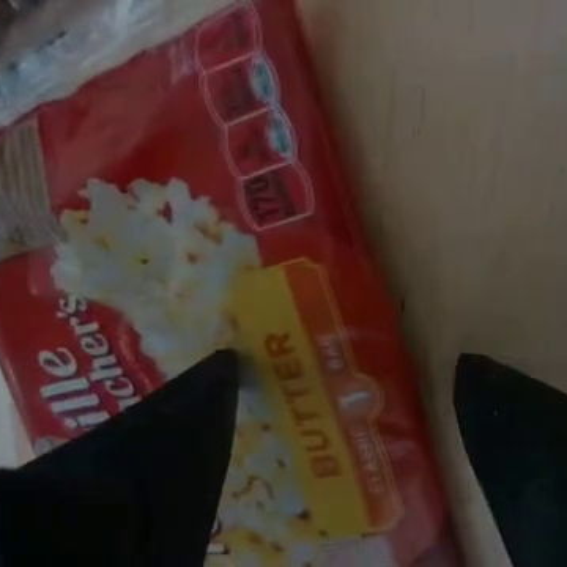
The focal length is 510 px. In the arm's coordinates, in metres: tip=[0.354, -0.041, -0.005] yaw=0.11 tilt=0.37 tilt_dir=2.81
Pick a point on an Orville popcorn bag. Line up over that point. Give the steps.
Orville popcorn bag: at (148, 219)
Going straight down, the gripper lands at: (355, 377)
Gap right in the picture: about -0.044 m
Gap up in the picture: about 0.034 m
Picture right, in the arm's axes = (cos(yaw), sin(yaw)) = (cos(0.11), sin(0.11)) = (0.994, 0.110)
Picture up, in the arm's axes = (-sin(yaw), cos(yaw)) = (-0.110, 0.994)
Move = gap right * picture right + gap up * picture up = -0.044 * (0.994, 0.110) + 0.034 * (-0.110, 0.994) = (-0.047, 0.029) m
New position = tip + move = (0.354, -0.041) + (-0.047, 0.029) = (0.307, -0.012) m
Distance to move = sqrt((-0.047)^2 + 0.029^2) = 0.055 m
Lined up to begin with (within 0.02 m)? 0.055 >= 0.02, so no
